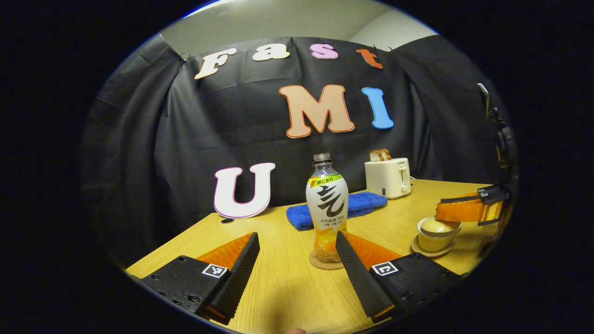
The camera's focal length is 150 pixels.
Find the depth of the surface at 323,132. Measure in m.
Depth: 0.719 m.
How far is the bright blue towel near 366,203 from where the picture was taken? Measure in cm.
Roughly 40.9 cm.
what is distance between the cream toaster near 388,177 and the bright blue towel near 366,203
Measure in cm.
Estimated: 16.2 cm.
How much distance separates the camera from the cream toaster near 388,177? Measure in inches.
Somewhere near 18.6 in.
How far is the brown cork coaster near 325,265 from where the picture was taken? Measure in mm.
The brown cork coaster near 325,265 sits about 196 mm away.
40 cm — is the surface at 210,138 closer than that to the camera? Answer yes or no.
no
